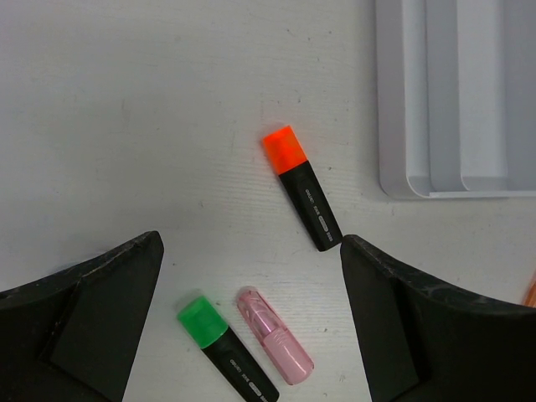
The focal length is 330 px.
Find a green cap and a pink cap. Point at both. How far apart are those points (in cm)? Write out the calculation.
Green cap: at (198, 317), depth ≈ 24.7 cm
Pink cap: at (293, 362), depth ≈ 26.0 cm
Gap across the image ≈ 8.4 cm
Depth gap = 26.0 − 24.7 = 1.3 cm
Straight-line distance = √(gap across the image² + depth gap²) = √(8.4² + 1.3²) = 8.5 cm
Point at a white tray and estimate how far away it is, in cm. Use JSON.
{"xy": [456, 59], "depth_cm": 27.7}
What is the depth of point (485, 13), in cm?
30.0
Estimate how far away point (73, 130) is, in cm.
24.9
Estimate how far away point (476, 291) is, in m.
0.300
